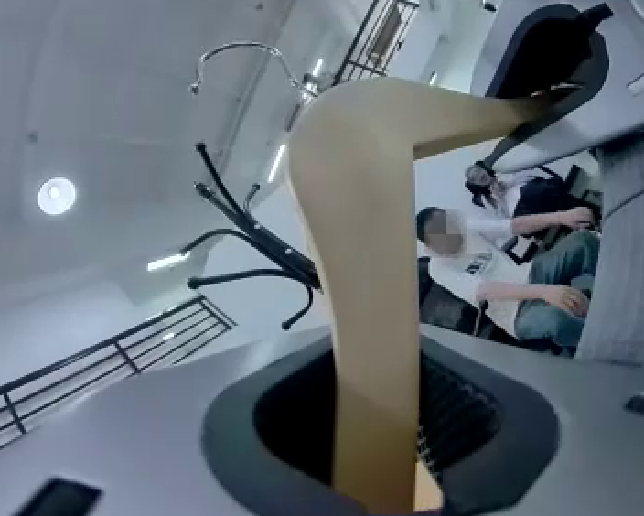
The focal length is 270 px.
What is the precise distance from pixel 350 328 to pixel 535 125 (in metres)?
0.131

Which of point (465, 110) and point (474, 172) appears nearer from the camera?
point (465, 110)

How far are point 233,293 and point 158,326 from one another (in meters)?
1.170

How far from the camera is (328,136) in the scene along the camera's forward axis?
9.5 centimetres

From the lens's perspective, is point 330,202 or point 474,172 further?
point 474,172

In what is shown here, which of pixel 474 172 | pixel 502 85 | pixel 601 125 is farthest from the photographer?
pixel 474 172

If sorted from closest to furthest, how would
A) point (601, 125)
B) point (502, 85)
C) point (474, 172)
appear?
point (601, 125) < point (502, 85) < point (474, 172)

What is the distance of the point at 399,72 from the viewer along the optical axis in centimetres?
365.5

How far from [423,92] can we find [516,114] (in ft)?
0.184

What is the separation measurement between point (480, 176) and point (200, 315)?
4.126 meters

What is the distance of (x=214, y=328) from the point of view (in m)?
4.104

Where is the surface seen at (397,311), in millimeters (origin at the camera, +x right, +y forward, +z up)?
(24, 89, -18)

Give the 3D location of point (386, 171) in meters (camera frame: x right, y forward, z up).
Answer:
(0.024, 0.096, 0.032)

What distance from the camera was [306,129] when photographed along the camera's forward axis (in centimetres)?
9.6

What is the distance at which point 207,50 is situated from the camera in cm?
378.9

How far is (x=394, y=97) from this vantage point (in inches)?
3.89

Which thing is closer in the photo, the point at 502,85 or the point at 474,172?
the point at 502,85

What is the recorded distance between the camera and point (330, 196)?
0.312 feet

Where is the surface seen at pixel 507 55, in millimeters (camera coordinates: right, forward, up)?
(98, 99, 105)

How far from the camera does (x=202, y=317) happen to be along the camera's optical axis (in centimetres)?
416.7

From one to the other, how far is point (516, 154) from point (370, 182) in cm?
9.3

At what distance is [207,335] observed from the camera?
12.997 feet
